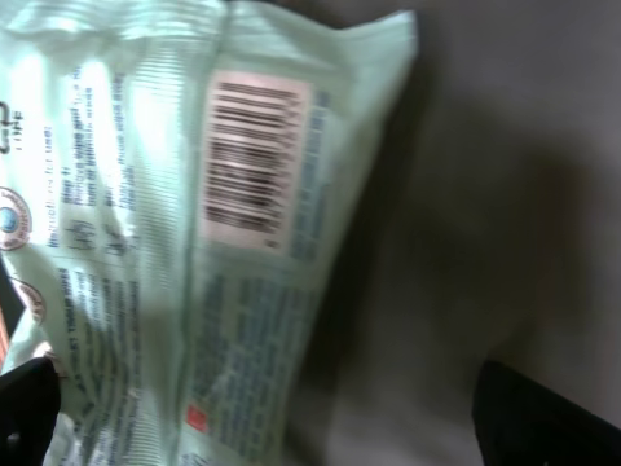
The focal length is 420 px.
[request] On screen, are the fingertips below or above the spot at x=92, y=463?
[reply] above
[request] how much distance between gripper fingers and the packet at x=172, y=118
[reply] 60 millimetres
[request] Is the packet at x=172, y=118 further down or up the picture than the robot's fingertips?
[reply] up
